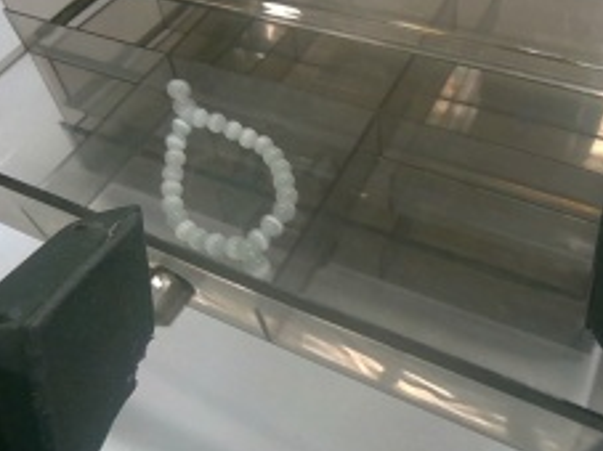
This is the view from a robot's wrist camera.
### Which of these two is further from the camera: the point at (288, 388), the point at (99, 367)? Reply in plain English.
Of the point at (288, 388) and the point at (99, 367), the camera is farther from the point at (288, 388).

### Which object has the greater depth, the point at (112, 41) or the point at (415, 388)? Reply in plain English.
Between the point at (112, 41) and the point at (415, 388), the greater distance from the camera belongs to the point at (112, 41).

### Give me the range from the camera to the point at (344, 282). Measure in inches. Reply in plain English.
In this image, the depth of the point at (344, 282) is roughly 9.0 inches.

